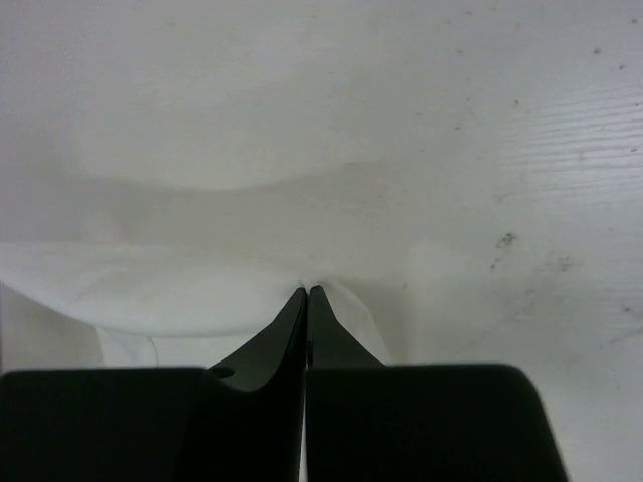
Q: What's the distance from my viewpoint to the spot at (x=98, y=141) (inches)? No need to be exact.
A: 18
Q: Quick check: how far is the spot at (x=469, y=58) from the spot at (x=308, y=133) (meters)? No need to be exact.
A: 0.12
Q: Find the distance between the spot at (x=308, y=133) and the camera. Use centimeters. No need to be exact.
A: 30
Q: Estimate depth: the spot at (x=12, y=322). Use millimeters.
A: 587
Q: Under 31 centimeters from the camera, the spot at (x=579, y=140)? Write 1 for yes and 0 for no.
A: 1
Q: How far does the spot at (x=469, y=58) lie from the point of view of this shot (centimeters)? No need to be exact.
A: 24
